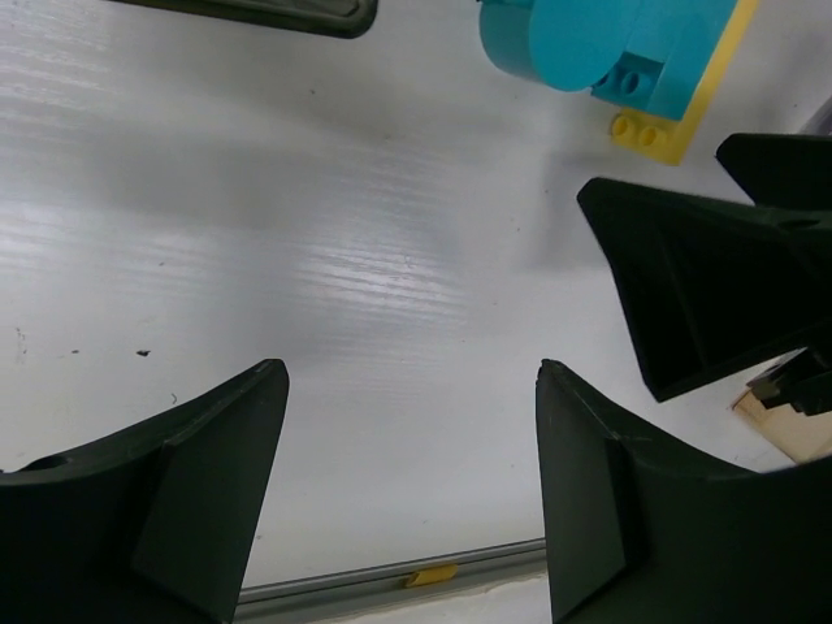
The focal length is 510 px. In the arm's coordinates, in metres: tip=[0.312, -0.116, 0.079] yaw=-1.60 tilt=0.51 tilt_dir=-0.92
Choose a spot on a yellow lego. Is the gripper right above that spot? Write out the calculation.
Yellow lego: at (663, 139)
Spot straight below the gripper: (332, 273)
Offset right in the picture ≈ 0.126 m
Offset up in the picture ≈ 0.047 m
Picture right, in the arm's axes = (cos(yaw), sin(yaw)) = (cos(-1.60), sin(-1.60)) = (-0.029, -1.000)
Picture up, in the arm's axes = (-sin(yaw), cos(yaw)) = (1.000, -0.029)
Move = offset right × picture right + offset up × picture up = 0.126 × (-0.029, -1.000) + 0.047 × (1.000, -0.029) = (0.043, -0.127) m
Goal = tip + move = (0.312, -0.116) + (0.043, -0.127) = (0.355, -0.243) m
Distance to move = √(0.043² + (-0.127)²) = 0.134 m
Lined up (within 0.02 m)? 0.134 ≥ 0.02, so no
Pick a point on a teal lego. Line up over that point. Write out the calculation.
Teal lego: at (642, 52)
Spot straight below the gripper: (332, 273)
Offset right in the picture ≈ 0.103 m
Offset up in the picture ≈ 0.078 m
Picture right, in the arm's axes = (cos(yaw), sin(yaw)) = (cos(-1.60), sin(-1.60)) = (-0.029, -1.000)
Picture up, in the arm's axes = (-sin(yaw), cos(yaw)) = (1.000, -0.029)
Move = offset right × picture right + offset up × picture up = 0.103 × (-0.029, -1.000) + 0.078 × (1.000, -0.029) = (0.075, -0.105) m
Goal = tip + move = (0.312, -0.116) + (0.075, -0.105) = (0.387, -0.221) m
Distance to move = √(0.075² + (-0.105)²) = 0.129 m
Lined up before the move (within 0.02 m)? 0.129 ≥ 0.02, so no
